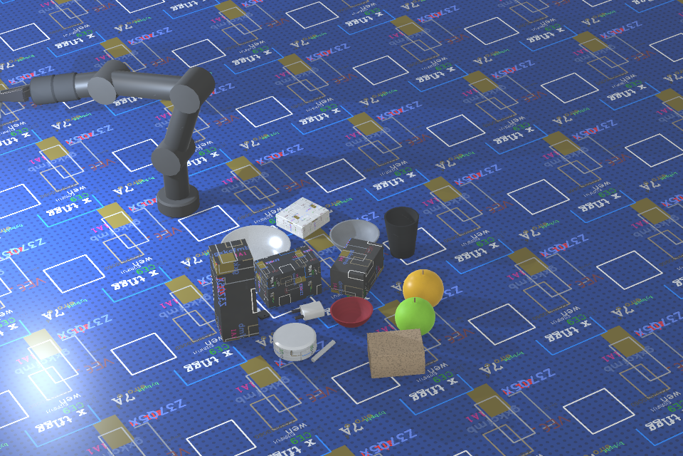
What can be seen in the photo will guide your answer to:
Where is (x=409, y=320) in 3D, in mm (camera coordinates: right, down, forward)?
(133, 181, 4125)

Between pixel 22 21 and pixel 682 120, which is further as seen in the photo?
pixel 22 21

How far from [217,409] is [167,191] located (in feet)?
2.212

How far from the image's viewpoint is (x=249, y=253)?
4.095m

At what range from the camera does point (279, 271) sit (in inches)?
166.57

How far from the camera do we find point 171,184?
4.504 meters

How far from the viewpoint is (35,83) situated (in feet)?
14.917

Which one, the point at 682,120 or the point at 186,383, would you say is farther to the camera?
the point at 682,120

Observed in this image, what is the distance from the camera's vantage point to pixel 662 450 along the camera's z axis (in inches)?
152.41

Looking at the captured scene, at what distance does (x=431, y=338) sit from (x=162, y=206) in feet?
2.353

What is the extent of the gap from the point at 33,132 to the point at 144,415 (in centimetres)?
105.8

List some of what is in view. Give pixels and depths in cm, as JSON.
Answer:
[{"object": "bowl", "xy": [351, 311], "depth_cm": 423.4}]

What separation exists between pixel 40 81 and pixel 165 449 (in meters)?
1.008

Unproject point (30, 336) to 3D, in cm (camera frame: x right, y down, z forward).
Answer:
(-62.0, 21.7, 421.7)

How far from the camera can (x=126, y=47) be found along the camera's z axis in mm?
5125

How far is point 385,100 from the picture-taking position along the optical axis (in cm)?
488.3

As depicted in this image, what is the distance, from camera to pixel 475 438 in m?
3.918

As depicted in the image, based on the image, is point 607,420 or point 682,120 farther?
point 682,120
